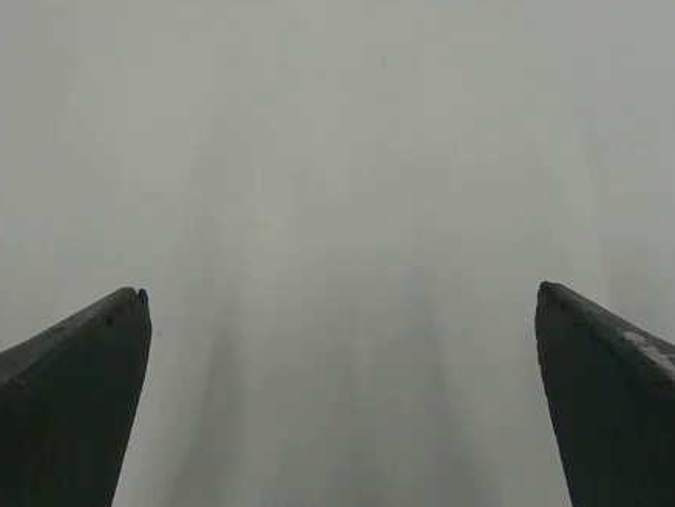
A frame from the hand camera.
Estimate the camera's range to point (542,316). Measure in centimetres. 14.3 cm.
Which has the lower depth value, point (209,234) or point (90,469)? Point (90,469).
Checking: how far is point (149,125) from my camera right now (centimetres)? 24.4 cm.
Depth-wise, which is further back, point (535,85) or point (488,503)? Point (535,85).
